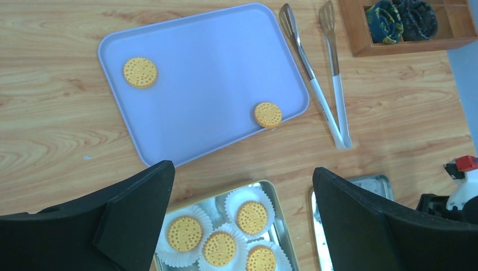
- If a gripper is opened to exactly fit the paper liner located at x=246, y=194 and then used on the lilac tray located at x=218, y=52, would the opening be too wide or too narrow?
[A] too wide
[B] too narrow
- [B] too narrow
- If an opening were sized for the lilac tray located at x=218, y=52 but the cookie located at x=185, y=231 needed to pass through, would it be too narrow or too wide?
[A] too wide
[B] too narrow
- [A] too wide
